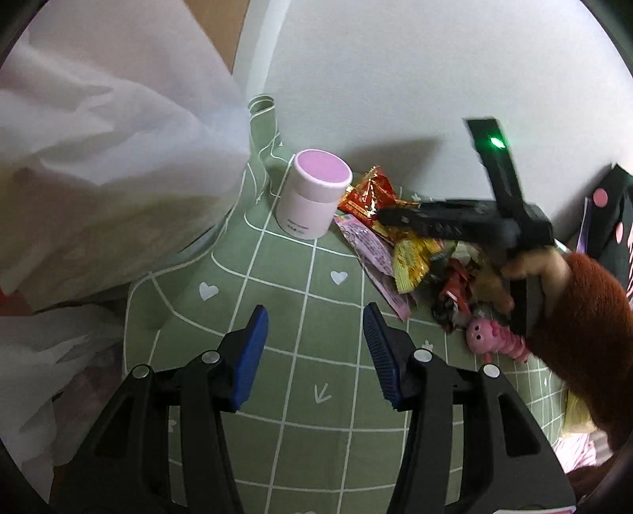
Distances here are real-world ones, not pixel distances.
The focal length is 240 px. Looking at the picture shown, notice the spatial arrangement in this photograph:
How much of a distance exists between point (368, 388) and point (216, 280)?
138mm

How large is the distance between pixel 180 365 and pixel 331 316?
0.116 metres

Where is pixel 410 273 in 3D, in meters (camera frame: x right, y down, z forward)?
(0.087, 0.017, 0.204)

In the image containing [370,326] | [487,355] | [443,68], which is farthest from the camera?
[487,355]

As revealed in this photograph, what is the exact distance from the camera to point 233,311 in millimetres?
161

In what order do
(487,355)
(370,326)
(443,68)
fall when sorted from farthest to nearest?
1. (487,355)
2. (443,68)
3. (370,326)

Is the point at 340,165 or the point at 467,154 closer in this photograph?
the point at 340,165

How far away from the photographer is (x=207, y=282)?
6.50 inches

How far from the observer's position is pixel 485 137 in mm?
142

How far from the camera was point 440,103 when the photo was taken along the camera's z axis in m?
0.208

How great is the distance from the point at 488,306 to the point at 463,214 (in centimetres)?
16.6

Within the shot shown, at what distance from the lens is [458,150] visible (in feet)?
0.814

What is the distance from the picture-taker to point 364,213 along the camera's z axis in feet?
0.808

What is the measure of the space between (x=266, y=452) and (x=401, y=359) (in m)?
0.112

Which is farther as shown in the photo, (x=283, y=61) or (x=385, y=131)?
(x=385, y=131)

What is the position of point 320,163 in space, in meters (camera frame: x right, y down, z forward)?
(0.006, -0.073, 0.186)

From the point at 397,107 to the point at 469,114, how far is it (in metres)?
0.092

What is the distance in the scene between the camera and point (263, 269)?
0.187m

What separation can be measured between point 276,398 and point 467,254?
0.877ft

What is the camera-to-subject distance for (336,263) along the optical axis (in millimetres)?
212

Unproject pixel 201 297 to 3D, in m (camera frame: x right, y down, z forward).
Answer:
(-0.079, 0.031, 0.158)

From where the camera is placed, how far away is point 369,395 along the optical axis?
0.503 feet
